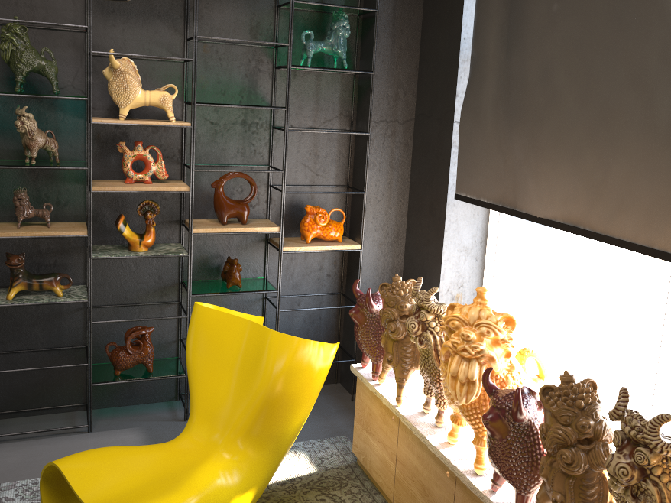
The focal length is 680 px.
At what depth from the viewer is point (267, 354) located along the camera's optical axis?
2.63m

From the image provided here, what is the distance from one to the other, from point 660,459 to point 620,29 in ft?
5.21

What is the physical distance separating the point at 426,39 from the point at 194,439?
2469mm

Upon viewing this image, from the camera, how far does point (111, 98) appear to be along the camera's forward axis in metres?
3.49

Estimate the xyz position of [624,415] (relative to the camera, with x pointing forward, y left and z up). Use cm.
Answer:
(173, -73, -41)

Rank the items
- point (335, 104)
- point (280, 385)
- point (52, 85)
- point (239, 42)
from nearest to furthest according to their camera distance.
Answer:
1. point (280, 385)
2. point (52, 85)
3. point (239, 42)
4. point (335, 104)

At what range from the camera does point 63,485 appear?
264 cm

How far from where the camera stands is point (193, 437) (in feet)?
9.14

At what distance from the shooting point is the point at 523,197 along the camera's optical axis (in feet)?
10.0

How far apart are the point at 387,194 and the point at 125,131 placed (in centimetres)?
153

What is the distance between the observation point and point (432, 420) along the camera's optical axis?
278 centimetres

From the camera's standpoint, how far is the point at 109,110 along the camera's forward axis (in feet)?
11.5

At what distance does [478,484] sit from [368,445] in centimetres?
95

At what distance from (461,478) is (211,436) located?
1.00 meters

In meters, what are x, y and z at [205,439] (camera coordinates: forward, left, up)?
(2.76, 0.52, -0.76)

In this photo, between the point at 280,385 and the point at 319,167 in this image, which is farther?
the point at 319,167

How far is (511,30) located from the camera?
3.06 m

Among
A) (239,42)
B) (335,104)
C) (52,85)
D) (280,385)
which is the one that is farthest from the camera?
(335,104)

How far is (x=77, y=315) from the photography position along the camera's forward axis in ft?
12.1

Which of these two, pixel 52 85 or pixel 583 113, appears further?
pixel 52 85

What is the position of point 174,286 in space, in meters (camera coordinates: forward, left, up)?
(3.85, 0.91, -0.20)

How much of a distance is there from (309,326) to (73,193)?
159 cm

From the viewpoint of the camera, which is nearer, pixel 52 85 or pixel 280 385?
pixel 280 385
